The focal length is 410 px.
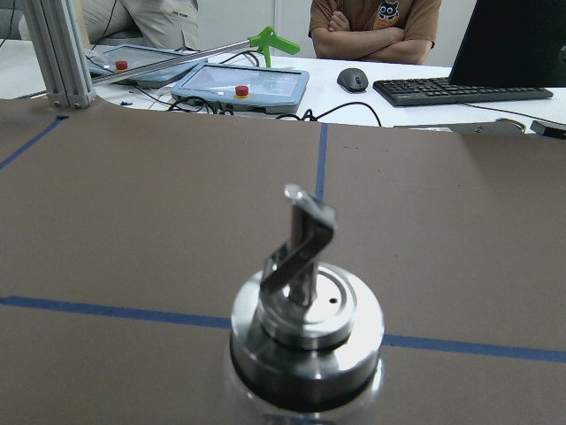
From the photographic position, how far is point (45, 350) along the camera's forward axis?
12.03 inches

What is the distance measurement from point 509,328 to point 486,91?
2.796ft

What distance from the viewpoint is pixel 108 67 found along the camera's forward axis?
101.9 centimetres

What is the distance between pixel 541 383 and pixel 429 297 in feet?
0.333

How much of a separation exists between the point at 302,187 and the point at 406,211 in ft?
0.409

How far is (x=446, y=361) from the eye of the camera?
311 millimetres

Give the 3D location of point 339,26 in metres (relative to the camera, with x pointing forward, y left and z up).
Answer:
(1.403, -0.189, 0.635)

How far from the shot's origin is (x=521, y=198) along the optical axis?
49.5 centimetres

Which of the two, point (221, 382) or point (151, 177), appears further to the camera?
point (151, 177)

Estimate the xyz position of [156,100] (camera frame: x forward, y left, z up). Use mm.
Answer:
(938, 294, 254)

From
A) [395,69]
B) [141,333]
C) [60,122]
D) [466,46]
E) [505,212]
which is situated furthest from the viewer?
[395,69]

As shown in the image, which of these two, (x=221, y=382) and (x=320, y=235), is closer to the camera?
(x=320, y=235)

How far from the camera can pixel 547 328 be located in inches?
13.41

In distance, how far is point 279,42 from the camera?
108.5cm

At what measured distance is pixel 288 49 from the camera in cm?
112.0

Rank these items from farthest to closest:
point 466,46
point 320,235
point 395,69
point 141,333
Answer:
point 395,69 > point 466,46 > point 141,333 > point 320,235

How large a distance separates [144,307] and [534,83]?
73.3 cm

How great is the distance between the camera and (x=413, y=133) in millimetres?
628

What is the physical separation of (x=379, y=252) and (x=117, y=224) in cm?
27.2

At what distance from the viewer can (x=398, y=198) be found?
0.486 m

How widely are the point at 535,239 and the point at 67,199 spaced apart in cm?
51.3

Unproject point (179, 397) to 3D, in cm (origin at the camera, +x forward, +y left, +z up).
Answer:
(28.1, 7.2, -12.8)

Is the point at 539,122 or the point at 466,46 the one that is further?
the point at 539,122
